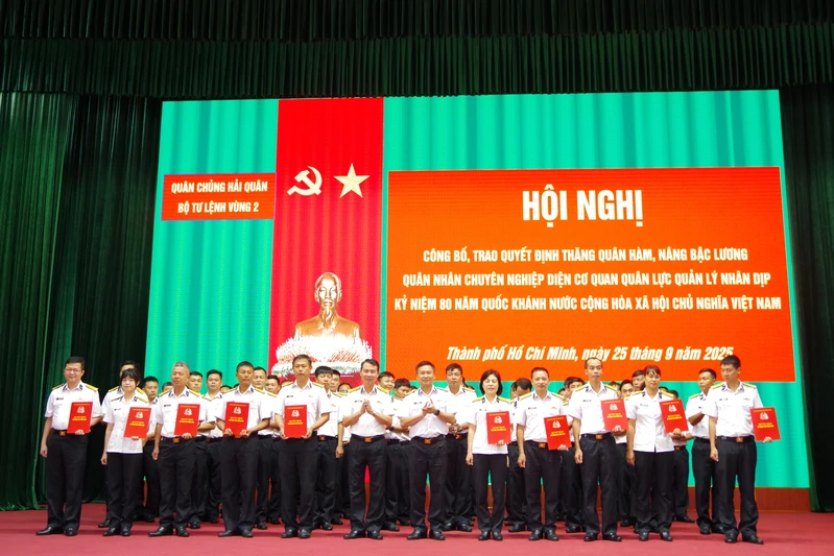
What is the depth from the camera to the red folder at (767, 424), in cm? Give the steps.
Edge pixels: (762, 407), (768, 442)
Physical size across the line of sight ~ 33.5 cm
Size in the image = sqrt((768 - 762)**2 + (442 - 407)**2) = 36 px
Focal length ~ 830 px
Distance from the camera = focal length * physical size / size in the image = 830 * 33.5 / 36 = 772.4 cm
